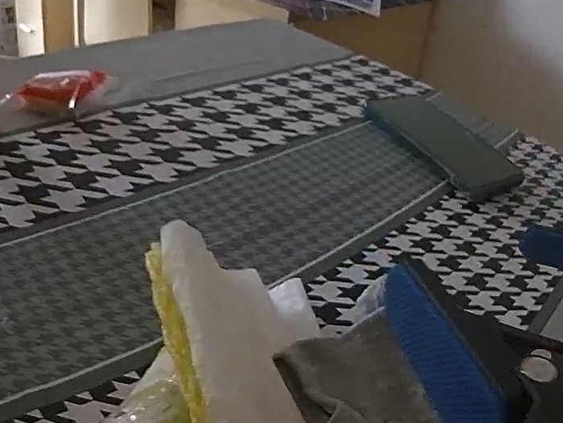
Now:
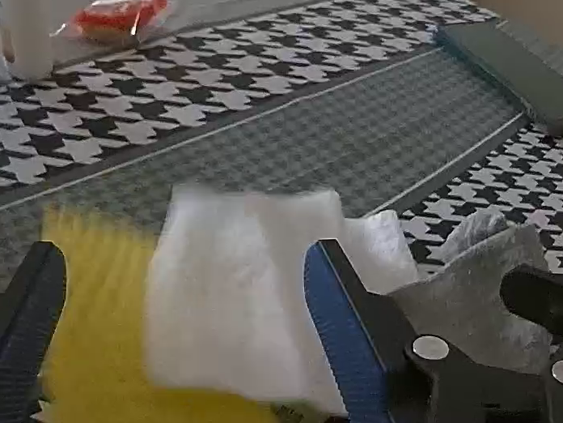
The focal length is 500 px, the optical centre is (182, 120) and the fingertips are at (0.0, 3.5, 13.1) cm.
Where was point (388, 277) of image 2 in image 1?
[295, 337]
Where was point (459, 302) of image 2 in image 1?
[367, 360]
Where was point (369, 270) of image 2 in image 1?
[271, 333]
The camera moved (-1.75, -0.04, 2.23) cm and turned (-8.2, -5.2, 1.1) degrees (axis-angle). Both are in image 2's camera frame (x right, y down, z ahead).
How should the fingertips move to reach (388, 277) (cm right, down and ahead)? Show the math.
In image 1: (295, 337)
Lens distortion: too large to triangulate
Estimated depth ≈ 20.6 cm
Right of the camera ≈ 9.4 cm
Down from the camera ≈ 7.1 cm
Offset = (right, down, depth) - fingertips = (9.4, 7.1, 20.6) - (0.0, 3.5, 13.1) = (9.4, 3.6, 7.5) cm
Would the fingertips close on that exact spot? no
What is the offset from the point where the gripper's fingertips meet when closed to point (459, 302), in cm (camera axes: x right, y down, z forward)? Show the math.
In image 1: (367, 360)
Lens distortion: too large to triangulate
Estimated depth ≈ 18.6 cm
Right of the camera ≈ 12.2 cm
Down from the camera ≈ 8.0 cm
Offset = (right, down, depth) - fingertips = (12.2, 8.0, 18.6) - (0.0, 3.5, 13.1) = (12.2, 4.5, 5.5) cm
Would the fingertips close on that exact spot? no
